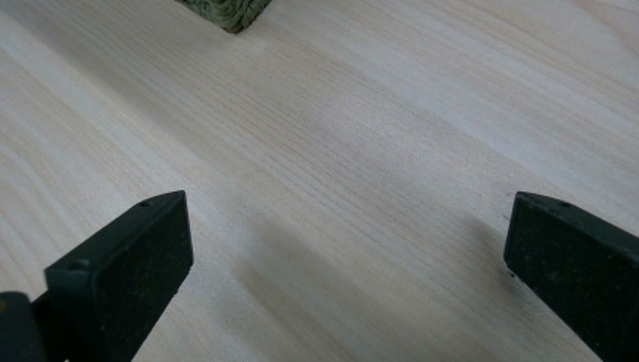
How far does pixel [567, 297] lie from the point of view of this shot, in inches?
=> Roughly 2.8 in from the viewpoint.
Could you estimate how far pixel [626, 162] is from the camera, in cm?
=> That's 11.3 cm.
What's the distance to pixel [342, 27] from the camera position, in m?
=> About 0.143 m.
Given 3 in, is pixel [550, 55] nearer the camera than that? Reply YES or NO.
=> NO
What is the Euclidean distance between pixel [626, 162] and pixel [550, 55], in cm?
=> Best guess: 4.8 cm.
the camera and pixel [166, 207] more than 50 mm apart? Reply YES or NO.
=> YES
